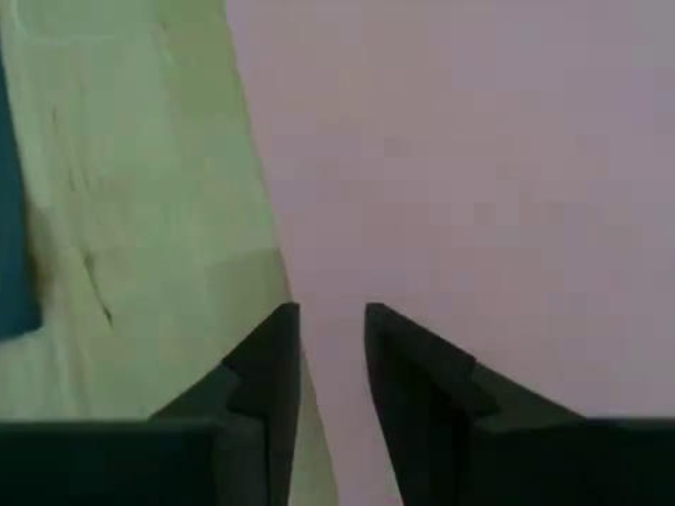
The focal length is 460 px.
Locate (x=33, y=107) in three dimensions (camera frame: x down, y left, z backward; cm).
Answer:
(-4.8, 10.1, -14.1)

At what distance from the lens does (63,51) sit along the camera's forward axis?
0.145 m

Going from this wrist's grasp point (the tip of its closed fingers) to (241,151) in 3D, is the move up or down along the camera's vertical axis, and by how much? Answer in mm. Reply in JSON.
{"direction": "up", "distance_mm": 51}

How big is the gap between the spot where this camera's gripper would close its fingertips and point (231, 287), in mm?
43

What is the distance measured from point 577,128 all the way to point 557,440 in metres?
0.129

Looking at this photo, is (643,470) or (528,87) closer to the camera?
(643,470)

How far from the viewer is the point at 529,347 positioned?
0.138 metres

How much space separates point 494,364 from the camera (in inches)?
5.41

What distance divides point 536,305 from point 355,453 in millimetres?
69

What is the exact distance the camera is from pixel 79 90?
143 millimetres

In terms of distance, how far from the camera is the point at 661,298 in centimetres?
14.2

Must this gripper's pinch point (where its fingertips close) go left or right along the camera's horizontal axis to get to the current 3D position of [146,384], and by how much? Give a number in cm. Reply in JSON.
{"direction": "left", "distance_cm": 5.7}

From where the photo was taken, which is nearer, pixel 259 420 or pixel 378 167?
pixel 259 420

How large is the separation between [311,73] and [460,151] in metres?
0.053

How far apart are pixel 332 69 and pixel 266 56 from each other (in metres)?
0.022

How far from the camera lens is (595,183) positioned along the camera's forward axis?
0.146m

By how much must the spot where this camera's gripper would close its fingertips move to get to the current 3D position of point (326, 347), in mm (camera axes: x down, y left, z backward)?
(9, 3, -26)

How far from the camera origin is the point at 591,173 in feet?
0.479

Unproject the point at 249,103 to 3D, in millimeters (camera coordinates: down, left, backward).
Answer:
(-48, 28, -145)

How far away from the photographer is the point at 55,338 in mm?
132

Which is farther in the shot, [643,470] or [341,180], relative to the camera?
[341,180]

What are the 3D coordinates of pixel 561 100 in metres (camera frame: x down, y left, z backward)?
(-0.047, -0.069, -0.149)

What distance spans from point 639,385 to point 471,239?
2.46 inches

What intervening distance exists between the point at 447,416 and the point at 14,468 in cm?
5.2

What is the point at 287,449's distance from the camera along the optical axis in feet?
0.262
